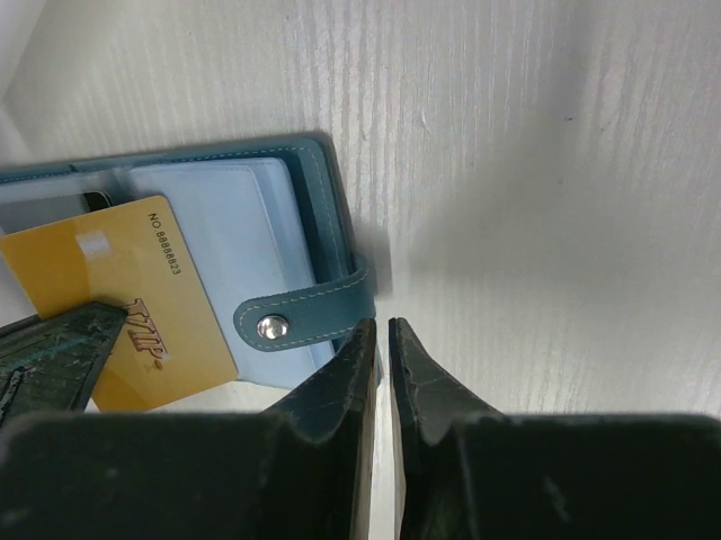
The spot at (473, 381) closer than 7 centimeters to the lens? Return a boolean.
Answer: False
What's farther from the viewpoint: the spot at (76, 516) or the spot at (123, 59)? Reply in plain English.
Answer: The farther one is the spot at (123, 59).
What's the distance to the spot at (452, 100) from the camera position? Answer in centimetres. Reply in plain English.
Answer: Around 13.4 centimeters.
What's the distance from my viewpoint to the spot at (229, 77)? Answer in centimetres. Reply in plain English.
Answer: I'd estimate 15.0 centimeters.
Is the spot at (633, 343) in excess of 10 centimeters from the lens? Return a boolean.
Answer: True
Is the spot at (325, 260) more than 31 centimeters from where the picture was taken? Return a boolean.
Answer: False
Between the spot at (229, 77) and the spot at (123, 59), how far is it? Answer in centimetres. Reply in plain English.
Answer: Roughly 3.7 centimeters in a straight line.
